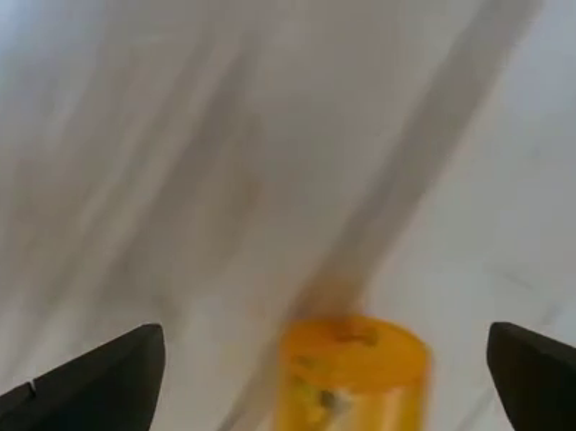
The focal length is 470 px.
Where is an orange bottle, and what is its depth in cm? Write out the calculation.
Location: (353, 361)
Endpoints: (277, 412), (421, 422)
Size in the image = sqrt((421 - 277)^2 + (422 - 412)^2) = 144 px
Actual size: about 4.0 cm
Depth = focal length * actual size / size in the image = 470 * 4.0 / 144 = 13.1 cm
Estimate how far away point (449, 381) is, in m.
0.171
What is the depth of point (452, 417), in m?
0.179
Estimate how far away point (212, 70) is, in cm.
11.3
